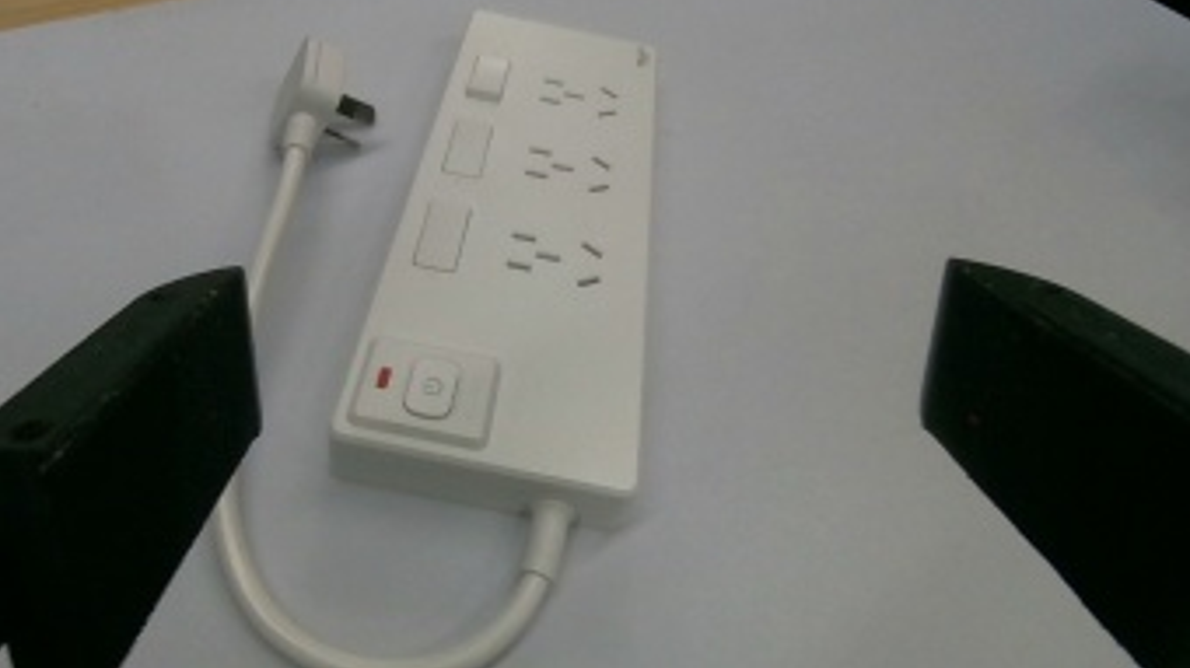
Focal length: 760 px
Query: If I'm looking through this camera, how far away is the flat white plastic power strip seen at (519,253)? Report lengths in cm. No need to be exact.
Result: That's 25 centimetres.
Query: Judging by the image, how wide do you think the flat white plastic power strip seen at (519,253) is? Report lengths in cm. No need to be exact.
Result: I'd put it at 8 centimetres.
